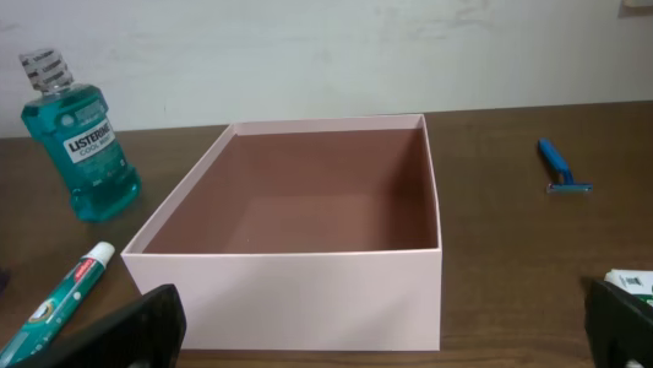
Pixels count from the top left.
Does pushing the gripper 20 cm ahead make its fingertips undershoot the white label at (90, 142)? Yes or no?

yes

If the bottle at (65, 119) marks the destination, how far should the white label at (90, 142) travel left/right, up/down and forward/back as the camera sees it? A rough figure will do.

1 cm left, 2 cm up, 2 cm back

